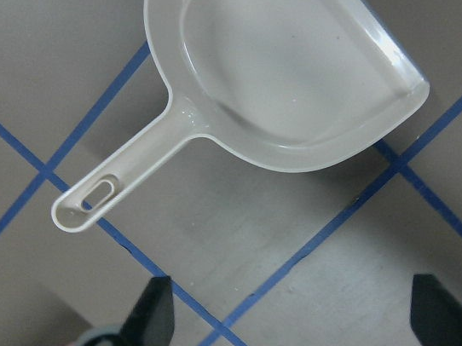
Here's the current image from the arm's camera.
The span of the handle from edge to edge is three centimetres.
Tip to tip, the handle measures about thirteen centimetres.
